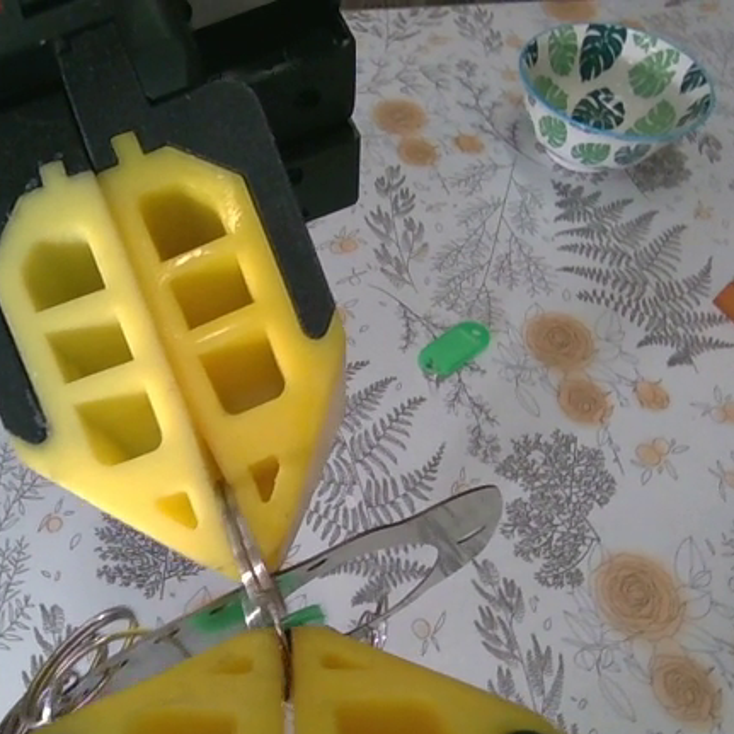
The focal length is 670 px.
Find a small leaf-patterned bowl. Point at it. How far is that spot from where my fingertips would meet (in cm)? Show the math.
Where the fingertips would meet: pixel (287, 661), depth ≈ 9.3 cm
Small leaf-patterned bowl: pixel (617, 92), depth ≈ 47.0 cm
Ahead = object depth − fingertip depth = 47.0 − 9.3 = 37.7 cm
Right of the fingertips ≈ 24.1 cm
Down from the fingertips ≈ -26.1 cm
Straight-line distance = √(ahead² + right² + down²) = √(37.7² + 24.1² + (-26.1)²) = 51.8 cm
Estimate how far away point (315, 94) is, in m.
0.129
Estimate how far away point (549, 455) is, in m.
0.346
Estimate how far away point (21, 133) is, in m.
0.098
